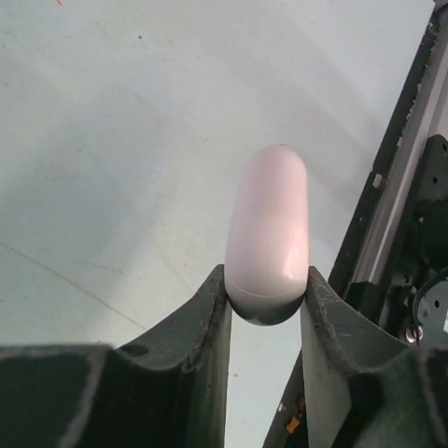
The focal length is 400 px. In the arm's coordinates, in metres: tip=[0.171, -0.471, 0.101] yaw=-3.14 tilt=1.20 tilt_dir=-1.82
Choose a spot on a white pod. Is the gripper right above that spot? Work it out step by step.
White pod: pixel (266, 260)
Spot straight below the gripper: (181, 290)
Offset right in the picture ≈ -0.022 m (as if seen from straight overhead; perspective puts the point's pixel right of the landing spot)
Offset up in the picture ≈ -0.001 m
Picture right, in the arm's axes = (cos(yaw), sin(yaw)) = (cos(-3.14), sin(-3.14)) = (-1.000, -0.002)
Picture up, in the arm's axes = (-sin(yaw), cos(yaw)) = (0.002, -1.000)
Move = offset right × picture right + offset up × picture up = -0.022 × (-1.000, -0.002) + (-0.001) × (0.002, -1.000) = (0.022, 0.001) m
Target = tip + move = (0.171, -0.471) + (0.022, 0.001) = (0.193, -0.470) m
Distance to move = √(0.022² + 0.001²) = 0.022 m
Lined up (within 0.02 m)? 0.022 ≥ 0.02, so no
